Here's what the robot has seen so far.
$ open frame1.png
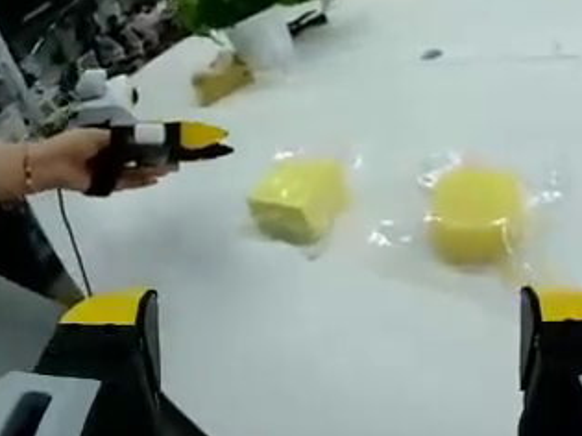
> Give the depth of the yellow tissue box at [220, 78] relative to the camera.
From the viewpoint of this photo, the yellow tissue box at [220, 78] is 0.815 m away.
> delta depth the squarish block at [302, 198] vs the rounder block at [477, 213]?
The additional distance from the camera to the squarish block at [302, 198], beyond the rounder block at [477, 213], is 0.106 m.
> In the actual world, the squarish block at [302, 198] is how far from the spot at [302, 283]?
distance from the squarish block at [302, 198] to the spot at [302, 283] is roughly 0.081 m
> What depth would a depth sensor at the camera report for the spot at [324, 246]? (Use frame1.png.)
The scene depth at the spot at [324, 246] is 0.374 m.
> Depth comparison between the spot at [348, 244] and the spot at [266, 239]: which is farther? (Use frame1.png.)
Between the spot at [348, 244] and the spot at [266, 239], the one lying at greater depth is the spot at [266, 239].
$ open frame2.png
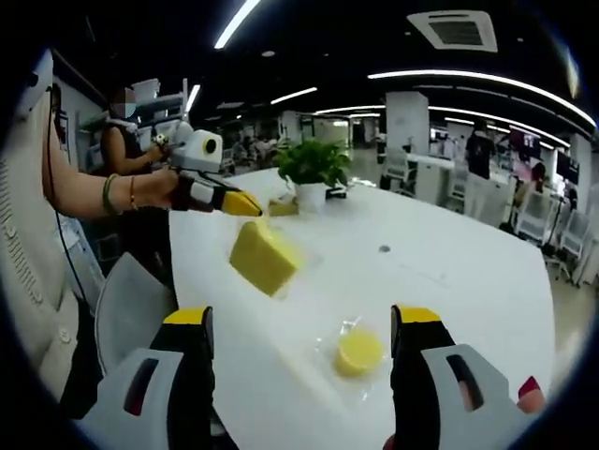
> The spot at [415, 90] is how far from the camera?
The spot at [415, 90] appears at a camera distance of 3.884 m.
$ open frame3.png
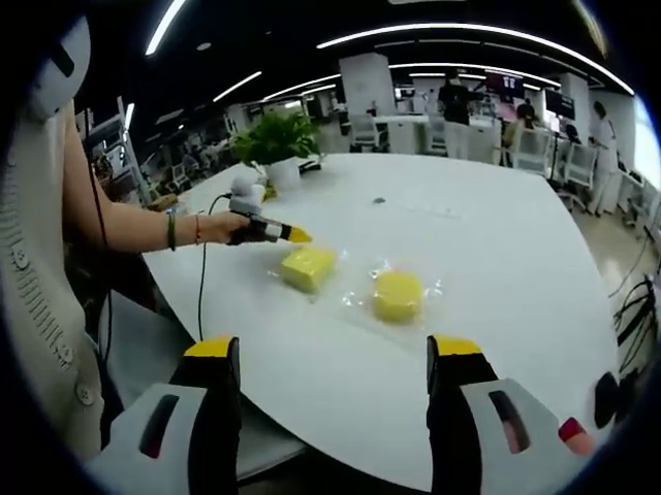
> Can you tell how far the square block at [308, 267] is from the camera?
From the viewpoint of this photo, the square block at [308, 267] is 0.393 m away.
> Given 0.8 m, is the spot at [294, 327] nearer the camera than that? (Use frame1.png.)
Yes.
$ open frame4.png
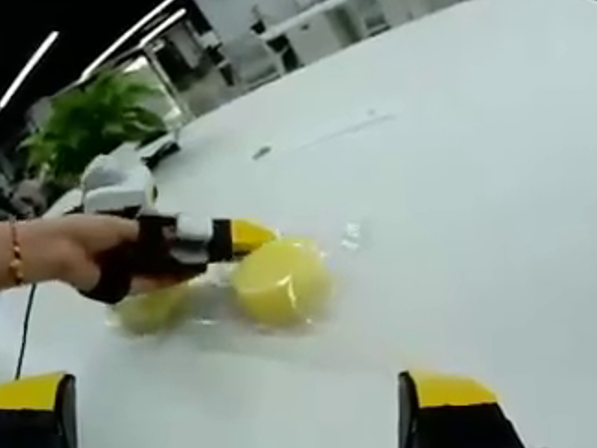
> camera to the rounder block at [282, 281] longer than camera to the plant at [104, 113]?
No.
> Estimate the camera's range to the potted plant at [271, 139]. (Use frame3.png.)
The camera is separated from the potted plant at [271, 139] by 0.746 m.
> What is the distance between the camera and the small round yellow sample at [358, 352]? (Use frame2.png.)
Along the camera's viewing axis, the small round yellow sample at [358, 352] is 0.260 m out.
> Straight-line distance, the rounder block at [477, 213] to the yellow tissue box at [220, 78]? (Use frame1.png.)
The distance separating the rounder block at [477, 213] and the yellow tissue box at [220, 78] is roughly 0.692 m.
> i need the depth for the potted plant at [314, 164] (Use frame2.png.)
Judging by eye, the potted plant at [314, 164] is 0.807 m from the camera.
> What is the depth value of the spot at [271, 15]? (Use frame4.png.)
The camera sees the spot at [271, 15] at a depth of 5.025 m.
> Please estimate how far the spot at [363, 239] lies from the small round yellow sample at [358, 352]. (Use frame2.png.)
The spot at [363, 239] and the small round yellow sample at [358, 352] are 0.438 m apart.
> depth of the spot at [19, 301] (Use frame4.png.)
The distance between the camera and the spot at [19, 301] comes out to 0.765 m.
